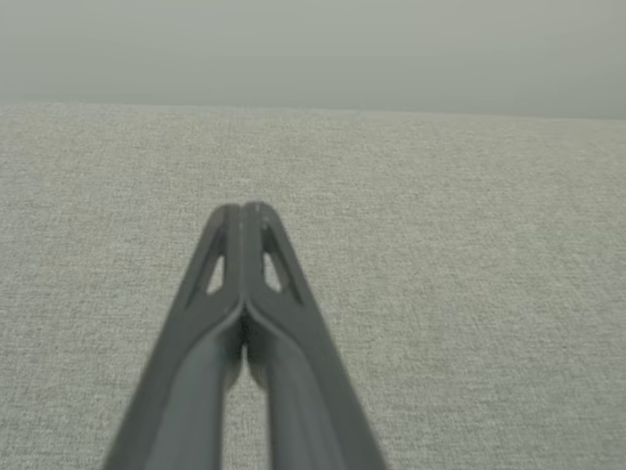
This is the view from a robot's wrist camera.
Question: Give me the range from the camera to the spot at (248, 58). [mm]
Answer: It's about 647mm away.

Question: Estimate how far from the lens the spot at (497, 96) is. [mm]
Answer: Maybe 712mm.

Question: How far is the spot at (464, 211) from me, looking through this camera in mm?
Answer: I'd say 346mm.

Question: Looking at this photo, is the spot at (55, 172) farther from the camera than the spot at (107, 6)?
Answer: nope

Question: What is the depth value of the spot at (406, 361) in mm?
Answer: Somewhere near 257mm.

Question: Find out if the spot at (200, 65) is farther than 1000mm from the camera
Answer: nope

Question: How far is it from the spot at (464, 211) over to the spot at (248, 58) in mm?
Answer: I get 396mm.

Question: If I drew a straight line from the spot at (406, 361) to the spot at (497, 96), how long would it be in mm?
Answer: It's about 541mm.

